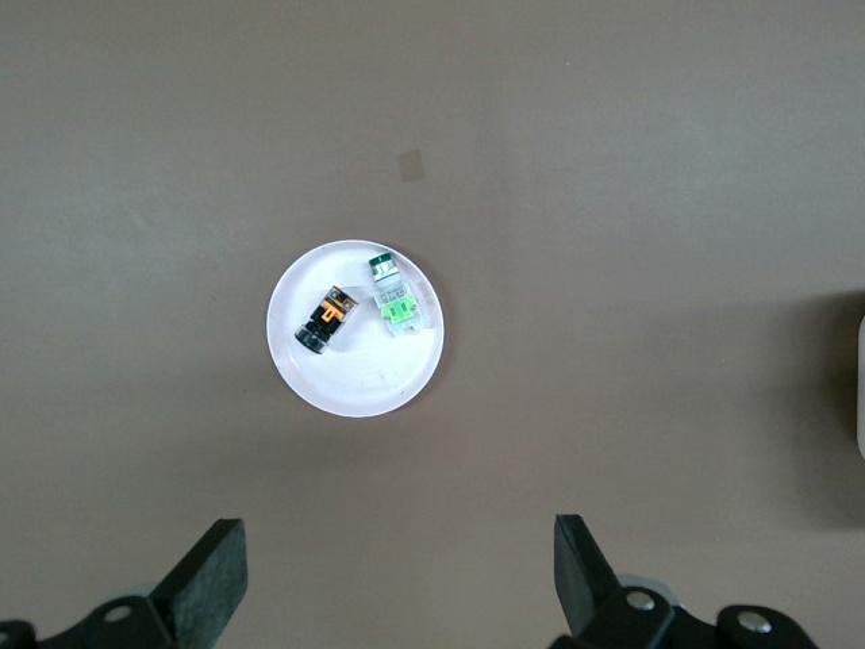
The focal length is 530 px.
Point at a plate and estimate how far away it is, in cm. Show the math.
Pixel: (368, 372)
Edges: (291, 265), (418, 391)
Size in the image = sqrt((418 - 291)^2 + (391 - 265)^2) = 179 px
Actual size: about 18.5 cm
Depth = focal length * actual size / size in the image = 530 * 18.5 / 179 = 54.8 cm
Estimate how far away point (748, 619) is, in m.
0.10
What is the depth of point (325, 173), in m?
0.54
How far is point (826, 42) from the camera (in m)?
0.50
